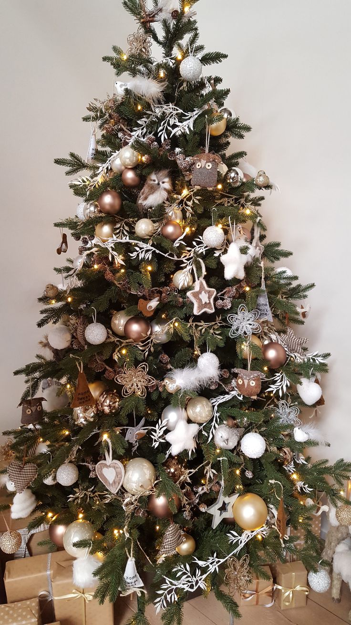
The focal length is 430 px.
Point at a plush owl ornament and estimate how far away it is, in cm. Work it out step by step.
Pixel: (155, 191)
Endpoints: (139, 212), (168, 171)
Span in pixels = √((168 − 139)² + (212 − 171)²) = 50 px
Actual span ≈ 14.3 cm
Distance from the camera = focal length × actual span / span in pixels = 430 × 14.3 / 50 = 123.0 cm
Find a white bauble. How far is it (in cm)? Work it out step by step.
Pixel: (139, 475)
Endpoints: (131, 494), (145, 458)
Span in pixels = √((145 − 131)² + (494 − 458)²) = 39 px
Actual span ≈ 10.4 cm
Distance from the camera = focal length × actual span / span in pixels = 430 × 10.4 / 39 = 114.7 cm
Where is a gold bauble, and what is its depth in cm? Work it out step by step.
Pixel: (250, 511)
Endpoints: (244, 495), (256, 528)
Span in pixels = √((256 − 244)² + (528 − 495)²) = 35 px
Actual span ≈ 9.4 cm
Distance from the camera = focal length × actual span / span in pixels = 430 × 9.4 / 35 = 115.5 cm
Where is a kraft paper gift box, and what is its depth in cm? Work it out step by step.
Pixel: (292, 585)
Endpoints: (291, 607), (292, 562)
Span in pixels = √((292 − 291)² + (607 − 562)²) = 45 px
Actual span ≈ 14.7 cm
Distance from the camera = focal length × actual span / span in pixels = 430 × 14.7 / 45 = 140.5 cm
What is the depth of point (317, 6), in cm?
153.1
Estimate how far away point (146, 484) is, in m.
1.151
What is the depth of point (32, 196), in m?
1.689
